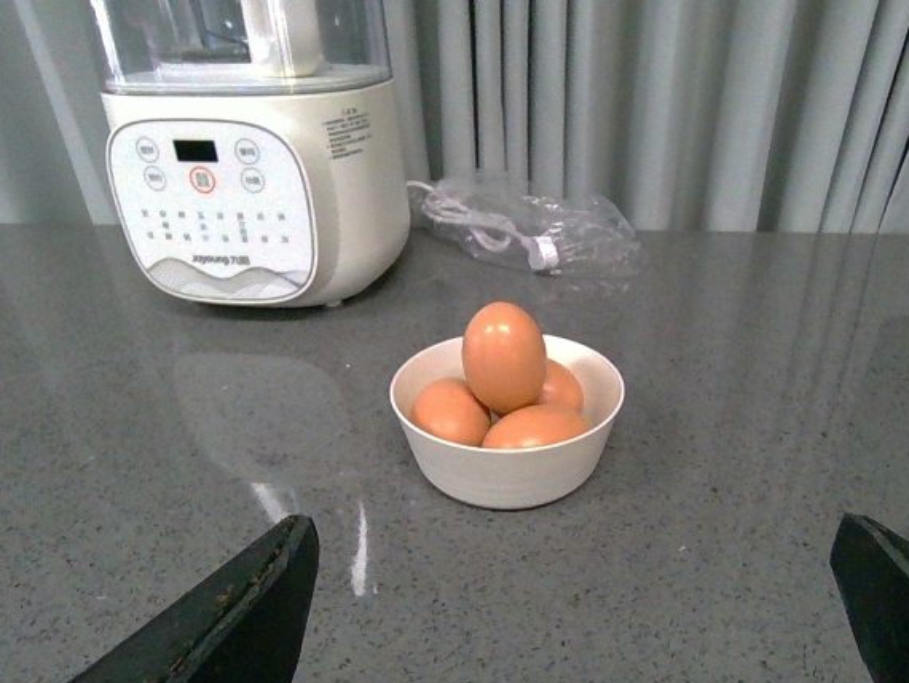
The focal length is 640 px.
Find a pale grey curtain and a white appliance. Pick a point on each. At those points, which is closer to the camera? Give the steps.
Pale grey curtain: at (718, 112), depth ≈ 67.8 cm
White appliance: at (241, 177), depth ≈ 43.5 cm
Comparison: 43.5 < 67.8
Answer: white appliance
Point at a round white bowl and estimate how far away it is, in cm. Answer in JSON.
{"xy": [507, 469], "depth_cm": 28.5}
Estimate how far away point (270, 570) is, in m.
0.08
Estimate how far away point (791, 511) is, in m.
0.31
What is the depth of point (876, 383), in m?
0.42
